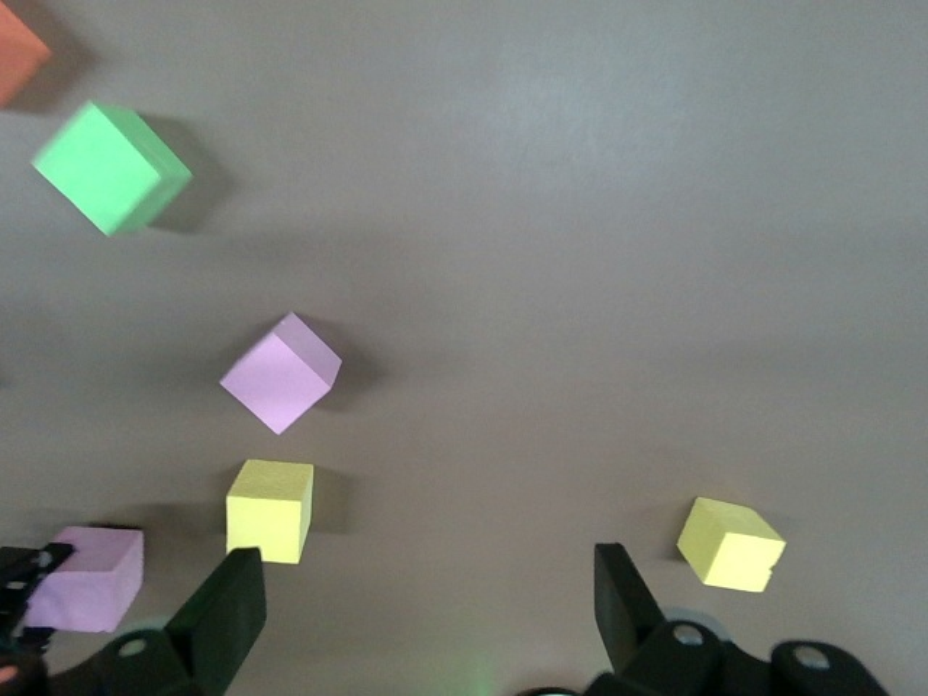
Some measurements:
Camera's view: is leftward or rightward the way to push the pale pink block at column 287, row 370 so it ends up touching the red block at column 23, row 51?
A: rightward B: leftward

B

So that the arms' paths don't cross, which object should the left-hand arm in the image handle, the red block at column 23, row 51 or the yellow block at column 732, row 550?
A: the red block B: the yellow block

A

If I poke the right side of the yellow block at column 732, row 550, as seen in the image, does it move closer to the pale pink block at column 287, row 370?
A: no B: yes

B

